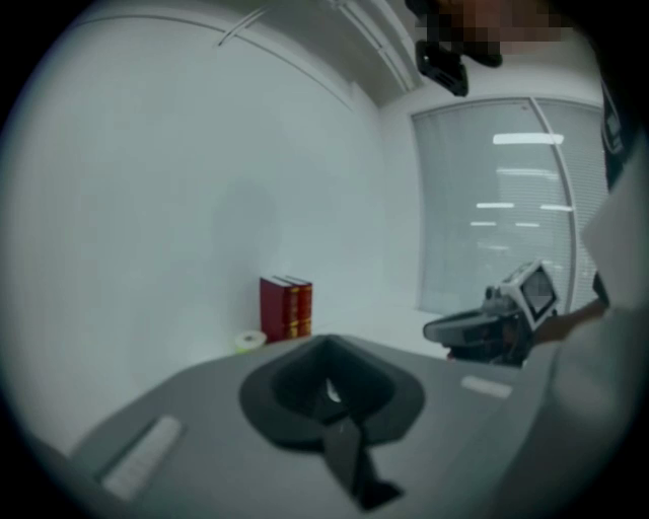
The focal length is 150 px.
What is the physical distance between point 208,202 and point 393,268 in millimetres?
1147

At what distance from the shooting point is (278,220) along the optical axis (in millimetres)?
532

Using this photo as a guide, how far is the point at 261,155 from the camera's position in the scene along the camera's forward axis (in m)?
0.46

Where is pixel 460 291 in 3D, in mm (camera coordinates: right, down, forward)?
(857, 201, 776)

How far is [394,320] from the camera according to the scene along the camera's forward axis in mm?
797

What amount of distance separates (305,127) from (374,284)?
3.389 feet

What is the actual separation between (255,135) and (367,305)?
1.11 metres

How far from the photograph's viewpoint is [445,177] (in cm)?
81.9

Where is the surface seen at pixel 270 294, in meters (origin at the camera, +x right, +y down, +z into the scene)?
(-0.166, 0.104, 0.436)

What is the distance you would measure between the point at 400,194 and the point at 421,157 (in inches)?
13.39

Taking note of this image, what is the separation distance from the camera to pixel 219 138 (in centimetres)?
34.9

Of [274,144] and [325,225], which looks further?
[325,225]

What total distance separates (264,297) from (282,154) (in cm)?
53.4

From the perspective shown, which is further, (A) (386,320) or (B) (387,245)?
(B) (387,245)

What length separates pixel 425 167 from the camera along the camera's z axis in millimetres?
908

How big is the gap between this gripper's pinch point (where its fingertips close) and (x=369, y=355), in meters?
0.04

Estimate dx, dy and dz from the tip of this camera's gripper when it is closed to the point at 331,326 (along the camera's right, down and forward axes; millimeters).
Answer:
(18, 279, 609)

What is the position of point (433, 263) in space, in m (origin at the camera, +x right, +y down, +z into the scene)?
(0.723, 0.021, 0.906)

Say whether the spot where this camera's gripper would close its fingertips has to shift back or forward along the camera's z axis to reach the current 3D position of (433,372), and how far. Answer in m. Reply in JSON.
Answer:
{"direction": "back", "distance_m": 0.067}

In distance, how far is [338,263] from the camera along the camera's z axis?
0.78 meters

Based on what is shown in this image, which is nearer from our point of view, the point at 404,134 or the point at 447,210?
the point at 447,210

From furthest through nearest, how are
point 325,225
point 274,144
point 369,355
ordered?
point 325,225 > point 274,144 > point 369,355

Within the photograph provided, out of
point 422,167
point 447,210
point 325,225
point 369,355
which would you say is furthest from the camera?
point 422,167

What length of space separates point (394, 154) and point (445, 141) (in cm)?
41.2

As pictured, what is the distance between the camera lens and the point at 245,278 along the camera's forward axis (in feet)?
1.52

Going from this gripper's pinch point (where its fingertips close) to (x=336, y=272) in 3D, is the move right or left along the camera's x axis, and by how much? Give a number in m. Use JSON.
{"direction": "right", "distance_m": 0.044}

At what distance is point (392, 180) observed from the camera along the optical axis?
3.548 ft
